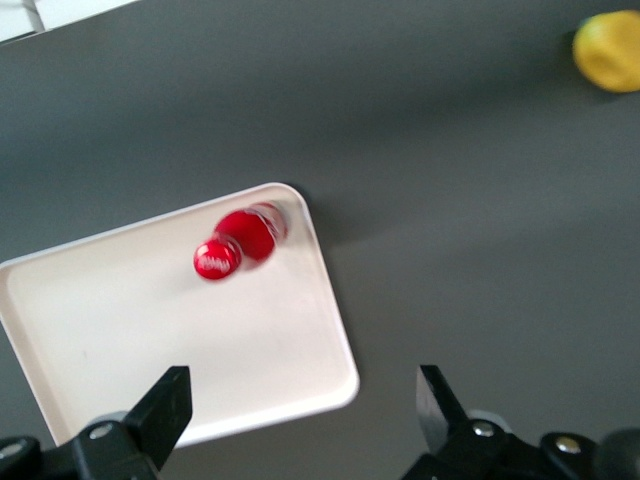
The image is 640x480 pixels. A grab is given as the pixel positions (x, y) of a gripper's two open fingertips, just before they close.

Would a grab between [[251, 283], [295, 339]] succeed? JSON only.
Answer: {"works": false, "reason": "misses"}

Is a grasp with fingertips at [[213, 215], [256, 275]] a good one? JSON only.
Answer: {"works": true}

